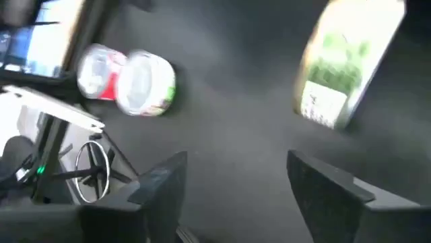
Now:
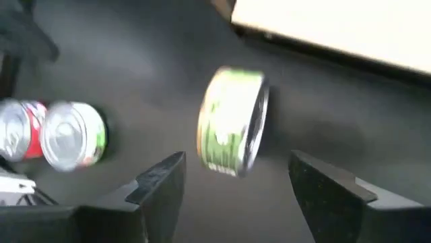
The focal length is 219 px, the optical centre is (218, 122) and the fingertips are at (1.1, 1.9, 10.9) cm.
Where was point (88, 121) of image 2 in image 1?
[161, 74]
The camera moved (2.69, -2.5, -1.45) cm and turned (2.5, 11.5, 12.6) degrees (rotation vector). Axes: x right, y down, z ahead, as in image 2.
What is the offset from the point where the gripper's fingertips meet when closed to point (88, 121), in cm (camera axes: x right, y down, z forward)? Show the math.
Match in image 1: (161, 74)
Lens distortion: small
Without the rotation = (161, 74) rotated by (-2.5, -11.5, -12.6) degrees = (103, 100)
Shift in y = 100 - 121 = -21 px
Pixels from centre = 100 - 122 = -22 px
Depth = (focal length · move down - pixels from centre · move ahead) / shift = (219 · (-2.5) - (-22) · (-1.45)) / (-21) = (-547.5 - 31.9) / (-21) = -579.4 / (-21) = 27.6 cm
Right of the camera = (x - centre x) · depth / focal length = (88 - 218) · 27.6 / 219 = -16.4 cm
Down from the camera = (y - centre y) · depth / focal length = (121 - 122) · 27.6 / 219 = -0.1 cm
Offset = (right, down, depth) - fingertips = (-16.4, -0.1, 27.6) - (1.1, 1.9, 10.9) = (-17.5, -2.0, 16.7) cm
Between the fingers? no
